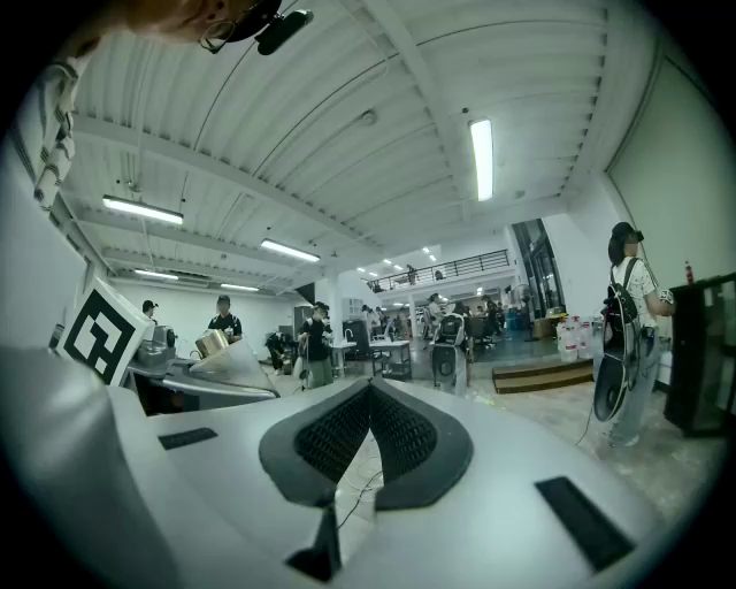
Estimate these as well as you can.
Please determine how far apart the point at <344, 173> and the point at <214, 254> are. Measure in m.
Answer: Roughly 3.42 m
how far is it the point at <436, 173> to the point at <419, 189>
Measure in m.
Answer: Roughly 0.33 m
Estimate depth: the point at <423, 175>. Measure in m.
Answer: Roughly 1.82 m
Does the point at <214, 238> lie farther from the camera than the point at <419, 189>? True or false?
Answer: True
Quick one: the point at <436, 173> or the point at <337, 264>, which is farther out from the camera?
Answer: The point at <337, 264>
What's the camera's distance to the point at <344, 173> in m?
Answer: Roughly 1.72 m
